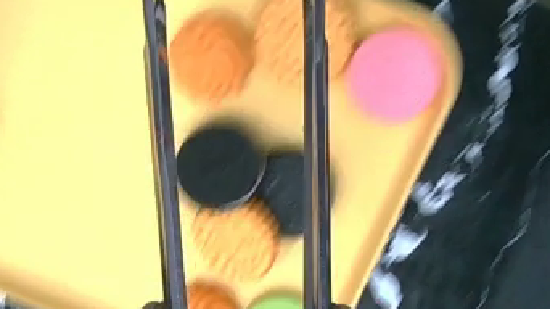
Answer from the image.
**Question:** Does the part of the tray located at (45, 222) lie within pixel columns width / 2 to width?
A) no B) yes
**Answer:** A

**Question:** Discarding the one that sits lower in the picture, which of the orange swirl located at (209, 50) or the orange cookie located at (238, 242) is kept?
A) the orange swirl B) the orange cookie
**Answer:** A

